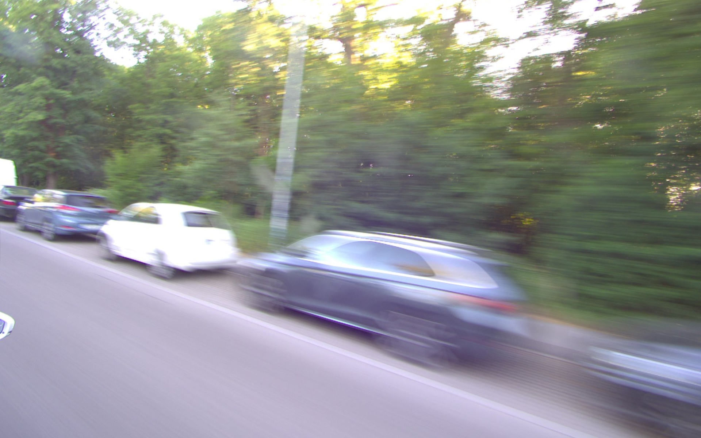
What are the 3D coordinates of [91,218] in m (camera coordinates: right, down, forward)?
(-7.79, -0.28, 10.76)

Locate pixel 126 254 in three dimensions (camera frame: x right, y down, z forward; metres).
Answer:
(-5.13, 0.56, 8.20)

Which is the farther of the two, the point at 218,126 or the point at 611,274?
the point at 218,126

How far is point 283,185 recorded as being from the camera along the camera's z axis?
10.8 m

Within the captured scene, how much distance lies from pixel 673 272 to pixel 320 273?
666cm

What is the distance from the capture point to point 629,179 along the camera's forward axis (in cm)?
732

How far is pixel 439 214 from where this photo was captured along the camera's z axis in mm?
9593

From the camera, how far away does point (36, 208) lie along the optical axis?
36.4 feet

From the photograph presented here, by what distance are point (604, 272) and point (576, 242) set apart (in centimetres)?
90

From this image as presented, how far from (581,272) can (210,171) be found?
12358 millimetres

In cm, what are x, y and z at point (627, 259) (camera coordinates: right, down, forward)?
(552, 59, 723)

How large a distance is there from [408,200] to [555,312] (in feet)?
16.5

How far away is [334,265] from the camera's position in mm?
5111

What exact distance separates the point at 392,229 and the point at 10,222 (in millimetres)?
15632

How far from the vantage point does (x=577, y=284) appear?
25.1ft

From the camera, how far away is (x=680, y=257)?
672cm

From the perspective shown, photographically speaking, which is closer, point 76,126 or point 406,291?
point 406,291

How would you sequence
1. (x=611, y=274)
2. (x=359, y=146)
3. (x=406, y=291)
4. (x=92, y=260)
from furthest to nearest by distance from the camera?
(x=359, y=146) > (x=92, y=260) > (x=611, y=274) > (x=406, y=291)

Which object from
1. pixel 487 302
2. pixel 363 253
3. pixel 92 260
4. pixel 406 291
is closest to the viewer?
pixel 487 302

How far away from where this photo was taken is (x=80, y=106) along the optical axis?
81.4 feet

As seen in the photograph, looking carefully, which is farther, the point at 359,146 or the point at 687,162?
the point at 359,146

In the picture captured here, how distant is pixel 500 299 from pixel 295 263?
2902mm

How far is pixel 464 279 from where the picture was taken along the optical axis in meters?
4.22
